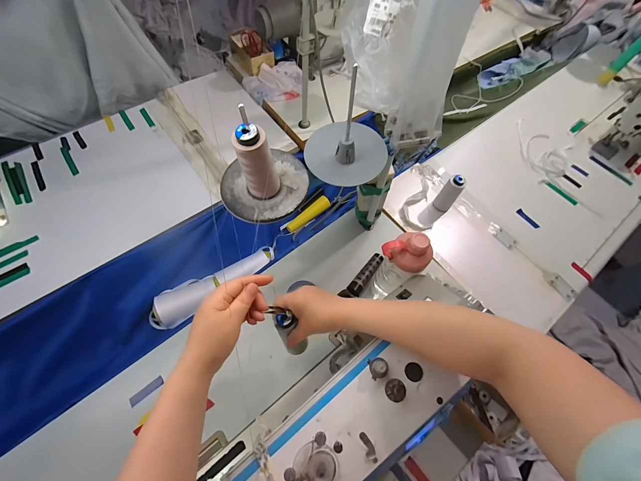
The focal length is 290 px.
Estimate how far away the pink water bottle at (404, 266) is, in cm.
56.4
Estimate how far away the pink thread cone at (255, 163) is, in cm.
36.6
